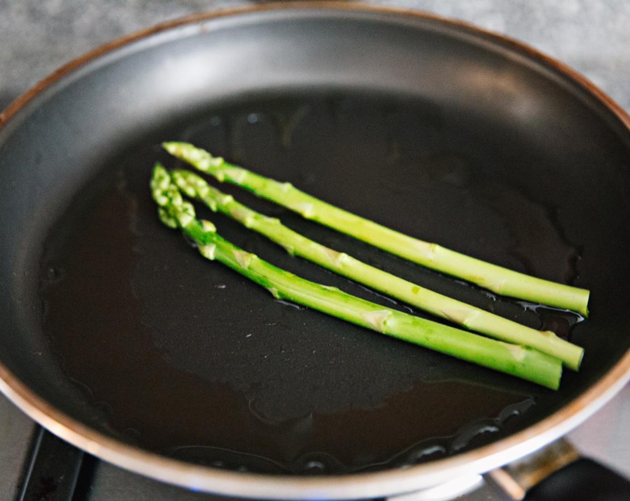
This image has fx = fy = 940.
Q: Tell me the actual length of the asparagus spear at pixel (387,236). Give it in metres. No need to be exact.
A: roughly 0.16 m
